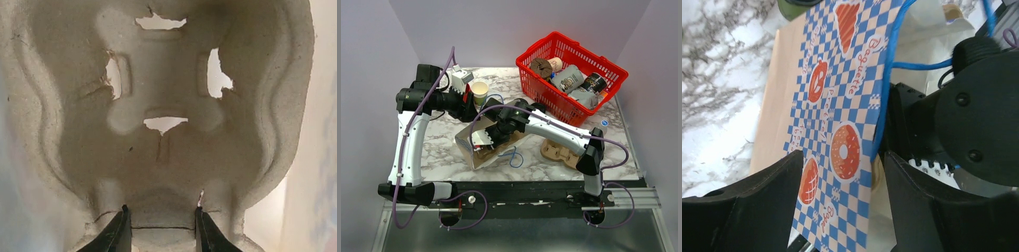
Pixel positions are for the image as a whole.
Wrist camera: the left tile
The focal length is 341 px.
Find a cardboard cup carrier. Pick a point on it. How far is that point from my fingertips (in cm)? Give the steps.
Where the fingertips would meet: pixel (164, 219), depth ≈ 14.9 cm
Cardboard cup carrier: pixel (159, 78), depth ≈ 15.4 cm
Forward = object depth − fingertip depth = 15.4 − 14.9 = 0.5 cm
Right of the fingertips ≈ -0.3 cm
Down from the fingertips ≈ -6.3 cm
Total distance = √(forward² + right² + down²) = √(0.5² + (-0.3)² + (-6.3)²) = 6.3 cm
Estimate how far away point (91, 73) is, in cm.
14.0
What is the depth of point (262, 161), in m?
0.132
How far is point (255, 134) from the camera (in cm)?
13.0
